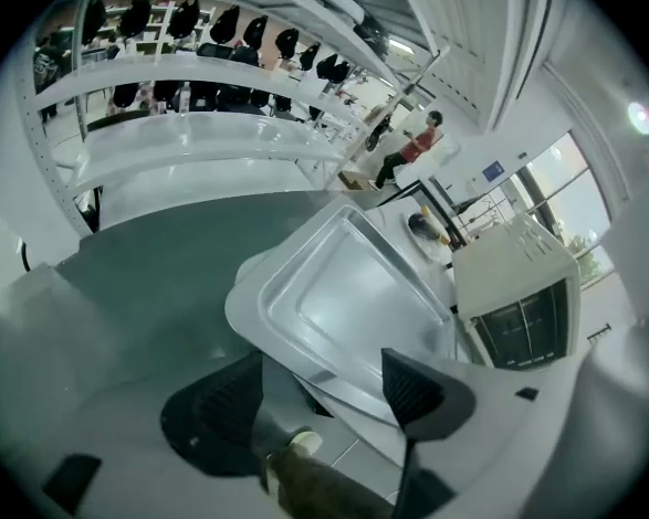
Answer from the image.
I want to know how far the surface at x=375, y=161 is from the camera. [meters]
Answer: 3.730 meters
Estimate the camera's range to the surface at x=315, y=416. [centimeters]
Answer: 65.1 centimeters
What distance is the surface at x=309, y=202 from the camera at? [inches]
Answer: 63.2 inches
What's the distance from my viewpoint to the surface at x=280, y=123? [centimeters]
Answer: 129.5 centimeters
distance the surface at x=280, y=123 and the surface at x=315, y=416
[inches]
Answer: 86.6 inches
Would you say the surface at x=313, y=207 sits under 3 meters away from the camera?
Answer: yes
